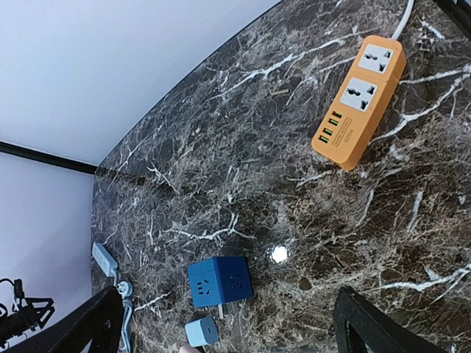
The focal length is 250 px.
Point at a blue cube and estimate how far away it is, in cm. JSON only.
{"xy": [219, 279], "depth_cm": 28.3}
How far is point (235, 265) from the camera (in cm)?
31.2
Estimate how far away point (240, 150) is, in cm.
38.5
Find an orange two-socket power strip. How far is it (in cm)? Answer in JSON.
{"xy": [349, 125], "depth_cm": 23.8}
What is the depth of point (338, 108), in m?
0.25
